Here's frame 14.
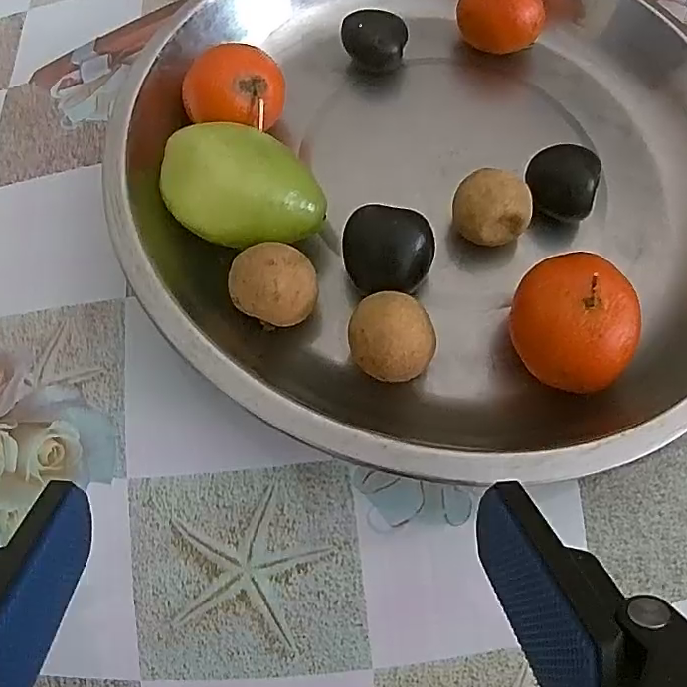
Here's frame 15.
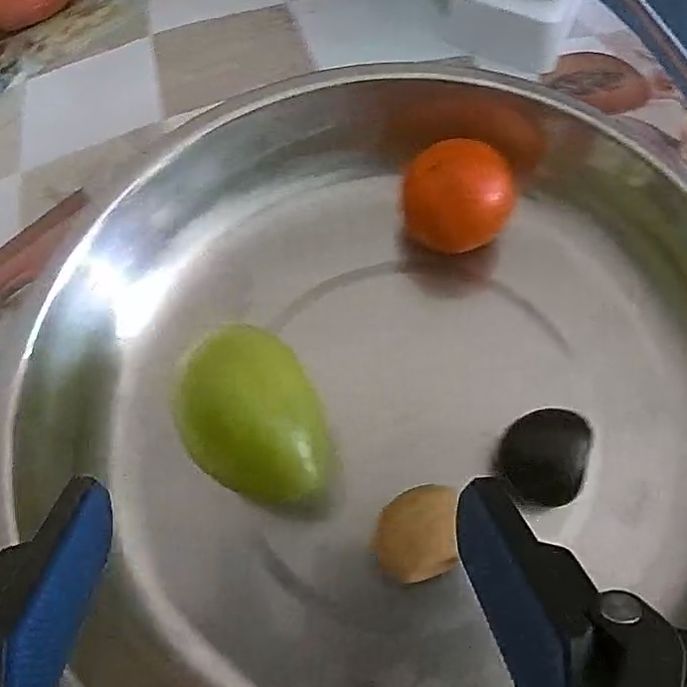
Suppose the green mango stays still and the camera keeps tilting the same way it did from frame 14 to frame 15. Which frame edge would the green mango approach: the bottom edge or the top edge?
the bottom edge
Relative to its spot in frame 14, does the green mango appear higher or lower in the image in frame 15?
lower
